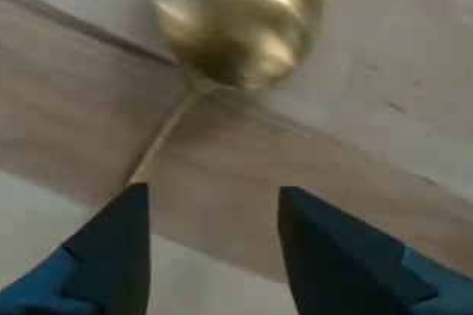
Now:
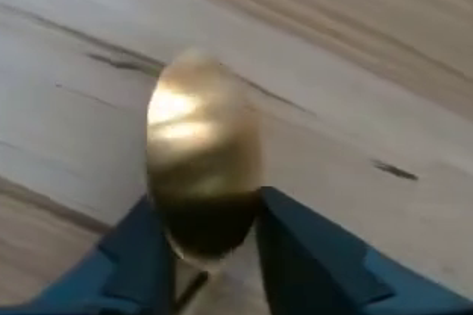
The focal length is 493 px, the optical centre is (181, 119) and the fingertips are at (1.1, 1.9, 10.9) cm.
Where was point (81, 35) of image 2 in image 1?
out of view
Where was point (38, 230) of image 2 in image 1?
[35, 35]
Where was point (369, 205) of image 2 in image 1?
[347, 15]
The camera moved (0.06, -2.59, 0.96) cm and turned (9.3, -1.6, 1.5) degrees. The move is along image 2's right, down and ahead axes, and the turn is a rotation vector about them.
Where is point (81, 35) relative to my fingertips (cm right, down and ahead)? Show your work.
In image 1: out of view, so can't triangulate
Depth by eye ≈ 10.9 cm
Right of the camera = (x - centre x) × depth / focal length = (81 - 181) × 10.9 / 493 = -2.2 cm
Down from the camera = (y - centre y) × depth / focal length = (35 - 119) × 10.9 / 493 = -1.9 cm
Offset = (right, down, depth) - fingertips = (-2.2, -1.9, 10.9) - (1.1, 1.9, 10.9) = (-3.3, -3.8, 0.0) cm
If I closed now, would that point be between the fingertips? no
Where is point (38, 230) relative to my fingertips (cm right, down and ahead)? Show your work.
In image 1: (35, 35)
Lens distortion: small
Without the rotation = (35, 35) rotated by (-9.3, 1.6, -1.5) degrees = (51, 120)
Shift in y = 120 - 230 = -110 px
Pixels from centre = 120 - 119 = 1 px
Depth = (focal length × move down - pixels from centre × move ahead) / shift = (493 × (-2.59) - 1 × 0.96) / (-110) = (-1276.87 - 0.96) / (-110) = -1277.83 / (-110) = 11.6 cm
Right of the camera = (x - centre x) × depth / focal length = (38 - 181) × 11.6 / 493 = -3.4 cm
Down from the camera = (y - centre y) × depth / focal length = (230 - 119) × 11.6 / 493 = 2.6 cm
Offset = (right, down, depth) - fingertips = (-3.4, 2.6, 11.6) - (1.1, 1.9, 10.9) = (-4.5, 0.7, 0.7) cm
If I closed now, would that point be between the fingertips? maybe
